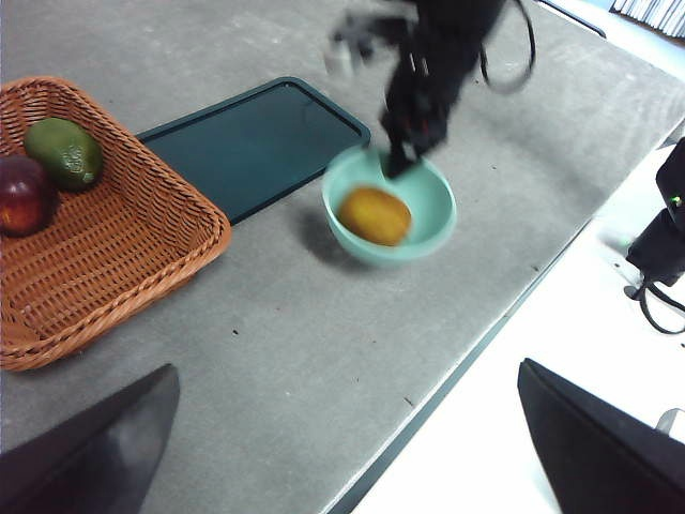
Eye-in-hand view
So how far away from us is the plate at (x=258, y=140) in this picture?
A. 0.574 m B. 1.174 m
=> A.
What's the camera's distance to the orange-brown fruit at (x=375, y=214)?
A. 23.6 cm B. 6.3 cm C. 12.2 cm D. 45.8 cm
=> D.
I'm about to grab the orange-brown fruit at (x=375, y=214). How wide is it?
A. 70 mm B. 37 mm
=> A.
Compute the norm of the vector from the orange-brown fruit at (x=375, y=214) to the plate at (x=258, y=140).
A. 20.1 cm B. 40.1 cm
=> A.
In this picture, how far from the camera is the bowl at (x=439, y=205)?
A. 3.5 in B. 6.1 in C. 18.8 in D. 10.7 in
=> C.
